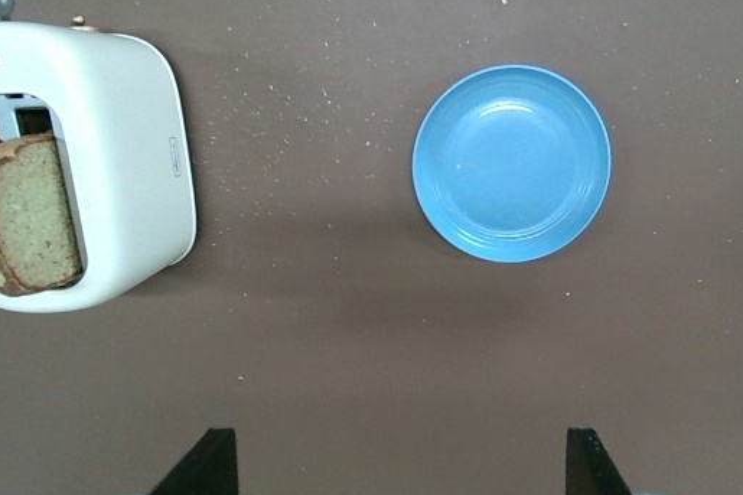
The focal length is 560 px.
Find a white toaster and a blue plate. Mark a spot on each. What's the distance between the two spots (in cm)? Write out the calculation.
White toaster: pixel (124, 163), depth ≈ 44.6 cm
Blue plate: pixel (512, 160), depth ≈ 57.5 cm
Gap across the image ≈ 32.9 cm
Depth gap = 57.5 - 44.6 = 12.9 cm
Straight-line distance = sqrt(gap across the image^2 + depth gap^2) = sqrt(32.9^2 + 12.9^2) = 35.3 cm
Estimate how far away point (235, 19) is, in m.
0.54
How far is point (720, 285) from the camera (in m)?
0.62
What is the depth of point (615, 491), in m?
0.12
